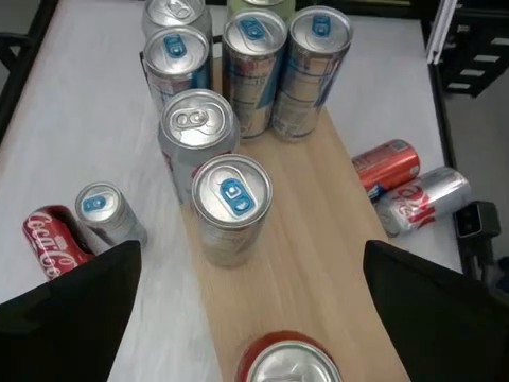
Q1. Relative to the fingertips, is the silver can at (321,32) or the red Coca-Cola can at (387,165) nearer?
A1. the silver can

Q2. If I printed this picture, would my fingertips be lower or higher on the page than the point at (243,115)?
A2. lower

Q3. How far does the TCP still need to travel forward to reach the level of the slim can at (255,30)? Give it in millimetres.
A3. 208 millimetres

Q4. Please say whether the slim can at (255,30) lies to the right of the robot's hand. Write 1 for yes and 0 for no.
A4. 1

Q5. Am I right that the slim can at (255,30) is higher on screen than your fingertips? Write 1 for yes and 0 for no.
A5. 1

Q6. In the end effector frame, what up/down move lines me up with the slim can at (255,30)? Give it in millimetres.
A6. up: 86 millimetres

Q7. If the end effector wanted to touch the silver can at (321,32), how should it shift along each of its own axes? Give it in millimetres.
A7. right: 74 millimetres, up: 84 millimetres and forward: 207 millimetres

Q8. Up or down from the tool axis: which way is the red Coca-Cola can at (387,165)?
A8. down

